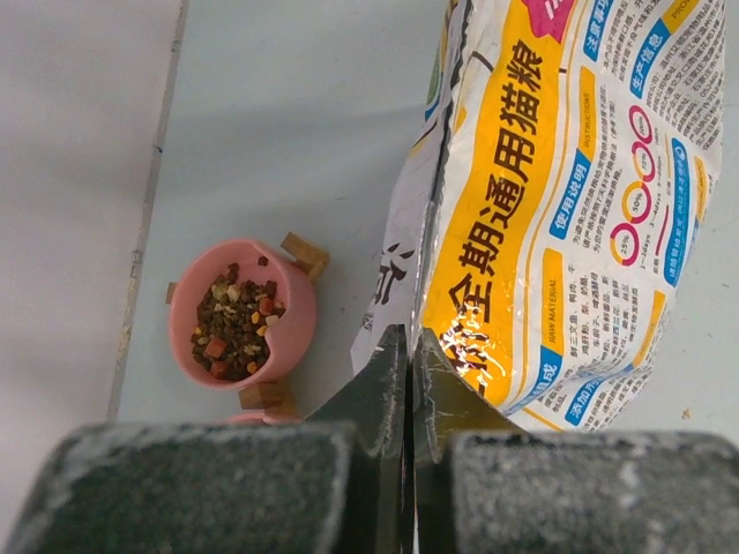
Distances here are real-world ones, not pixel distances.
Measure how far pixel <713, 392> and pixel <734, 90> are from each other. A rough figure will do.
9 inches
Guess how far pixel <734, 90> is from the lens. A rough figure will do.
13 inches
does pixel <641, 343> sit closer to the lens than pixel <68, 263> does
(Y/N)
Y
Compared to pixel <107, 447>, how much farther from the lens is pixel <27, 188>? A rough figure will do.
18 inches
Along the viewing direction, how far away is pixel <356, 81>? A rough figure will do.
19 inches
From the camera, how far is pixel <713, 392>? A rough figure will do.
12 inches
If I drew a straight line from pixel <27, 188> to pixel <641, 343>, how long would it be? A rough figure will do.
21 inches
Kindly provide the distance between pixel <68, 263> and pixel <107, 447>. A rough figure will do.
22 inches
